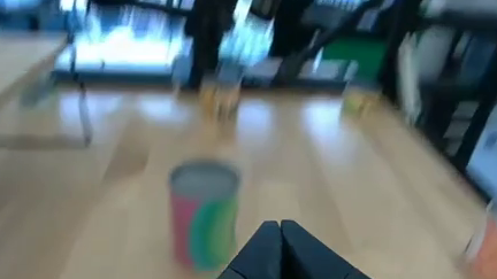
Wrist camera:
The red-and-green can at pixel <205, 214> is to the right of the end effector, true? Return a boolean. false
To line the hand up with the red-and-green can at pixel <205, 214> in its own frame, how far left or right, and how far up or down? 4.1 cm left, 8.4 cm down
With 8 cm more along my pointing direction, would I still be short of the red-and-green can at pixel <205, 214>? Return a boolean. true
